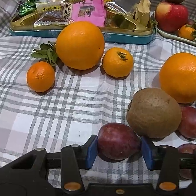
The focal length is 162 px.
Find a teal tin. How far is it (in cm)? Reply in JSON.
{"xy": [127, 37], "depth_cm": 27.0}
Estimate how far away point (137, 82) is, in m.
0.232
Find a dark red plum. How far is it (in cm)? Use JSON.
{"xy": [118, 143], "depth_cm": 14.4}
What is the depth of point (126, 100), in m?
0.211
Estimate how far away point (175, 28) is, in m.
0.320
